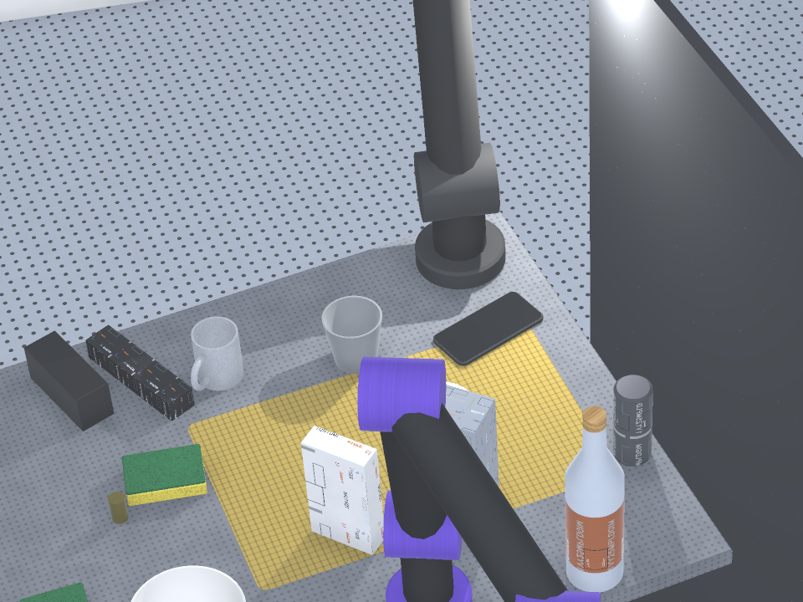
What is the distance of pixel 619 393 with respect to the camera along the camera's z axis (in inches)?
131.91

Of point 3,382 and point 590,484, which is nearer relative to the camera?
point 590,484

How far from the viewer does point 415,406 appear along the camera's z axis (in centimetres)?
282.4

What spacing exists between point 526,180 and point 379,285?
5.177 feet

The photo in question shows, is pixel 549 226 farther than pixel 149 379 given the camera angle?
Yes

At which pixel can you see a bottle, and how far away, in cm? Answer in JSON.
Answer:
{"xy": [594, 510], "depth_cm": 316.4}

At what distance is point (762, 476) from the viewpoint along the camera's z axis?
3.585m

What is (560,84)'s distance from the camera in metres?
5.476

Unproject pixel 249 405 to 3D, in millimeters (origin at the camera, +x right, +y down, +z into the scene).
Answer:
(-217, 149, 3559)

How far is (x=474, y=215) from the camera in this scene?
3644mm

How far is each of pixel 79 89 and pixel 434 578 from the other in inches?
103.38

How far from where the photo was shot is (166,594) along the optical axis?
3.278 meters

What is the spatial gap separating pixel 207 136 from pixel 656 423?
1769mm

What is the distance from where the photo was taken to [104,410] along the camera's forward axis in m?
3.542

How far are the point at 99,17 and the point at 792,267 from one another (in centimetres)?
283.7

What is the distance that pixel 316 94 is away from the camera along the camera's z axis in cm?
549.8

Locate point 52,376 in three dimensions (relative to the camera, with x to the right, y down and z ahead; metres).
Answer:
(-0.495, 0.107, 3.533)

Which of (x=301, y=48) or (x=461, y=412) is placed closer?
(x=461, y=412)

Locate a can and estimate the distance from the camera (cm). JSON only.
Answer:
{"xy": [632, 420], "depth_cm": 336.4}
